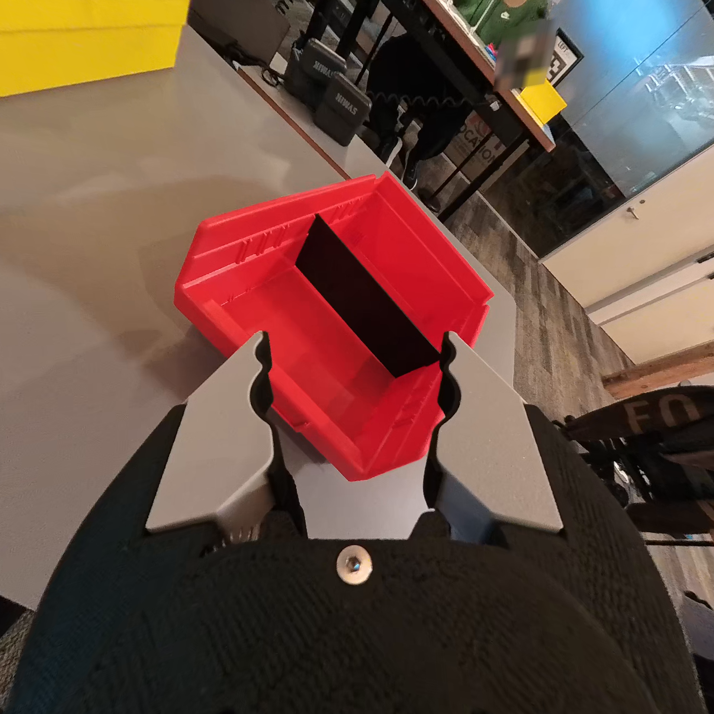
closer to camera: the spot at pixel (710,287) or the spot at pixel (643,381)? The spot at pixel (643,381).
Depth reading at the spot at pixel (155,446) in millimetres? 76 millimetres.
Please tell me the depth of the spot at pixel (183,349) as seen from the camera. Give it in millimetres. 249 millimetres.
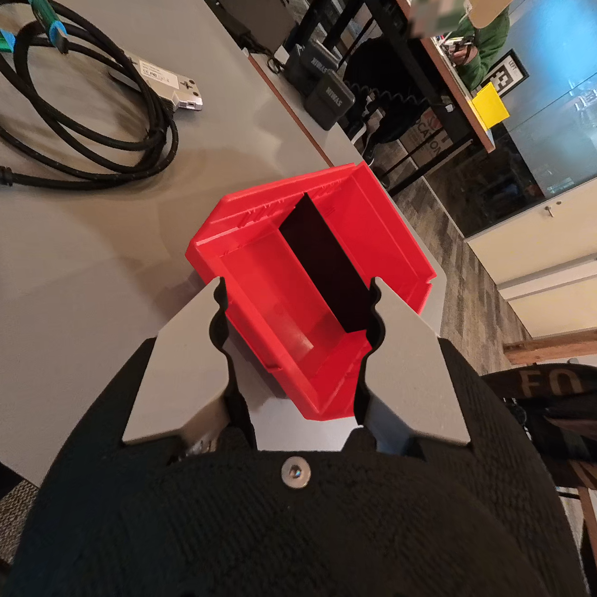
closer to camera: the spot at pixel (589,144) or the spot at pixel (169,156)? The spot at pixel (169,156).
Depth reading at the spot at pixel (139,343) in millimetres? 214 millimetres.
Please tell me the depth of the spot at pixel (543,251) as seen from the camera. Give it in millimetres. 3352 millimetres.
